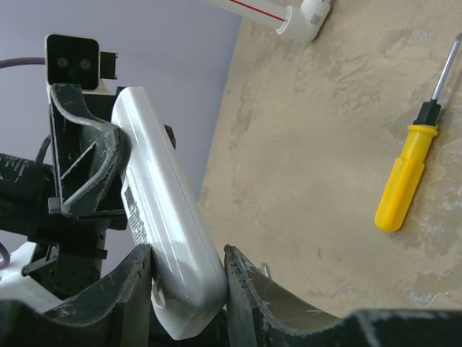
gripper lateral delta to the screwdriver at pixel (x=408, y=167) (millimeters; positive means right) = +158
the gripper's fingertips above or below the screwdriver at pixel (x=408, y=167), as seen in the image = below
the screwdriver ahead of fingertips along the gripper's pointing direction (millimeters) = 101
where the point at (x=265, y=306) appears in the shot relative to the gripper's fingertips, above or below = below
